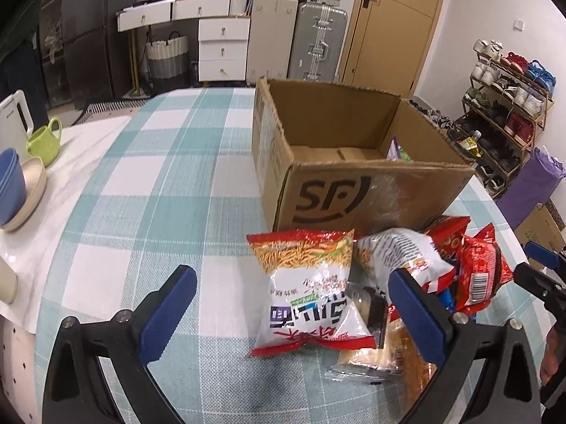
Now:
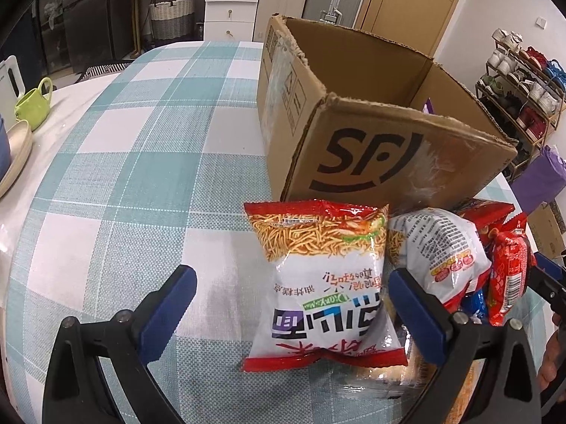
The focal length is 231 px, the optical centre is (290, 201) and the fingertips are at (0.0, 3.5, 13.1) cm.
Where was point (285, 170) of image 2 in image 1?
[273, 210]
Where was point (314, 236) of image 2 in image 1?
[295, 254]
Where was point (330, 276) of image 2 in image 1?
[308, 282]
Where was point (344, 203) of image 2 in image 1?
[320, 230]
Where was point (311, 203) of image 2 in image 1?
[295, 232]
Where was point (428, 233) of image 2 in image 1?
[388, 248]
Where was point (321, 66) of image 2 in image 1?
[299, 127]
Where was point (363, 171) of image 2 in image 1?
[330, 207]
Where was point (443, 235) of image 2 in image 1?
[399, 248]
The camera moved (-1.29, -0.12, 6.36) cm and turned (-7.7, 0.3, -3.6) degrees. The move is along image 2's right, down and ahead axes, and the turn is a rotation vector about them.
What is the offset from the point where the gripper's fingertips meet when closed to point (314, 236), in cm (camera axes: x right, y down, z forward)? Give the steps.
In image 1: (295, 254)
Lens distortion: small
Without the rotation = (295, 254) rotated by (7.7, -0.3, 3.6) degrees = (291, 222)
Parallax in x = 291 - 314 = -23 px
Pixels from centre = 291 - 290 = 1 px
Depth = (focal length * move right - pixels from centre * move ahead) / parallax = (231 * (-1.29) - 1 * 6.36) / (-23) = (-297.99 - 6.36) / (-23) = -304.35 / (-23) = 13.2 cm
Right of the camera = (x - centre x) * depth / focal length = (314 - 290) * 13.2 / 231 = 1.4 cm
Down from the camera = (y - centre y) * depth / focal length = (236 - 201) * 13.2 / 231 = 2.0 cm
From the fingertips = (right, down, depth) - fingertips = (1.4, 2.0, 13.2) - (0.0, 3.5, 13.1) = (1.4, -1.5, 0.1) cm
Would closing now pinch that exact spot? maybe
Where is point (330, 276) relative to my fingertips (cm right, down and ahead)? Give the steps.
In image 1: (308, 282)
Lens distortion: small
Without the rotation = (308, 282) rotated by (7.7, -0.3, 3.6) degrees = (302, 249)
Parallax in x = 302 - 330 = -28 px
Pixels from centre = 302 - 290 = 12 px
Depth = (focal length * move right - pixels from centre * move ahead) / parallax = (231 * (-1.29) - 12 * 6.36) / (-28) = (-297.99 - 76.32) / (-28) = -374.31 / (-28) = 13.4 cm
Right of the camera ~ 2.4 cm
Down from the camera ~ 4.6 cm
From the fingertips = (right, down, depth) - fingertips = (2.4, 4.6, 13.4) - (0.0, 3.5, 13.1) = (2.4, 1.1, 0.3) cm
Would closing now pinch that exact spot? maybe
